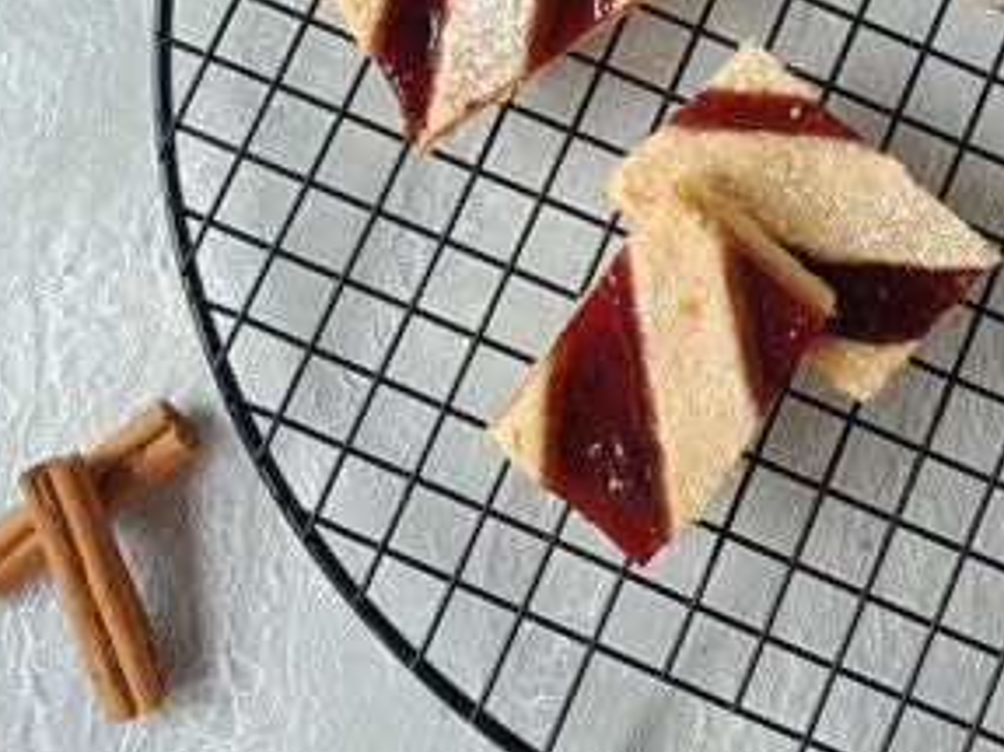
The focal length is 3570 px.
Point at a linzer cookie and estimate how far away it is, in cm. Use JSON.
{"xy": [816, 211], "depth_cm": 68.1}
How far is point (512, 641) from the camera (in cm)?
70.3
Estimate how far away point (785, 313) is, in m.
0.665
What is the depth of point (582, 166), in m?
0.715
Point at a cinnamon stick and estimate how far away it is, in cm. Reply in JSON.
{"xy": [96, 585], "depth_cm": 70.9}
